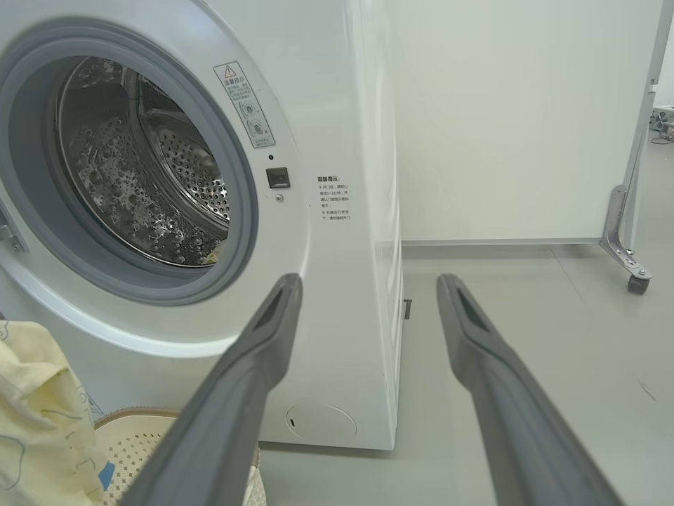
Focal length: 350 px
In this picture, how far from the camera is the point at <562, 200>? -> Its depth is about 0.934 meters.
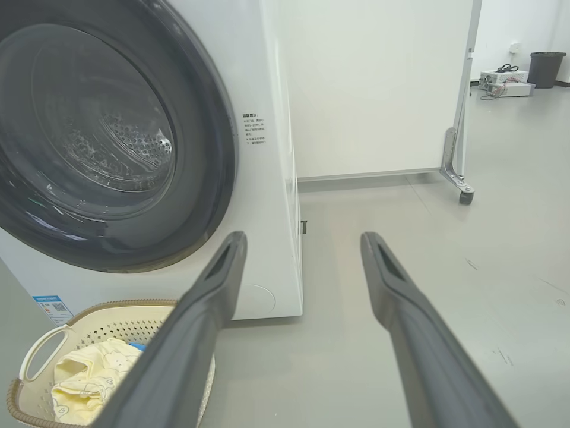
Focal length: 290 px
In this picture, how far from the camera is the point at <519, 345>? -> Its depth is about 0.561 meters.
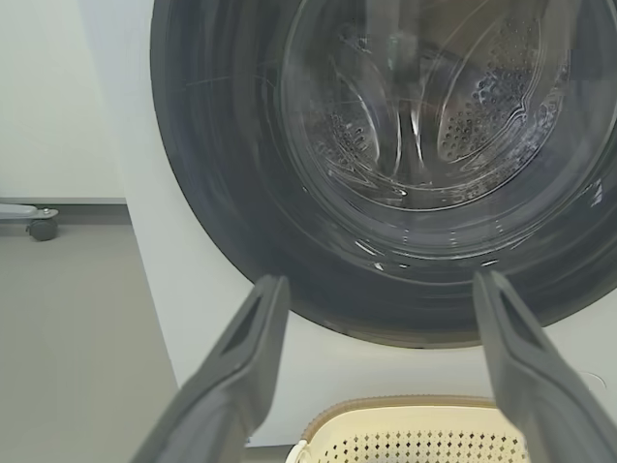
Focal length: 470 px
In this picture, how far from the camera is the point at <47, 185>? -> Its depth is about 1.240 meters.
